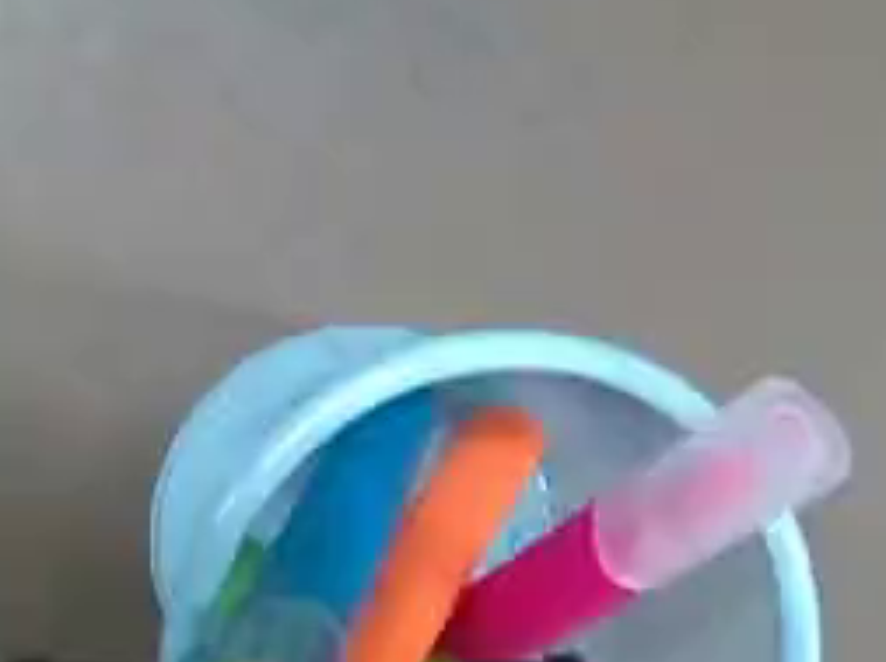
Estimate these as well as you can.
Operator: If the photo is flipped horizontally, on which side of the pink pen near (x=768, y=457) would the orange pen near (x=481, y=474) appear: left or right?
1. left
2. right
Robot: 2
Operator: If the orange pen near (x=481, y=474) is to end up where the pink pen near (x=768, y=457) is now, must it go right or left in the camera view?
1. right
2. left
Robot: 1
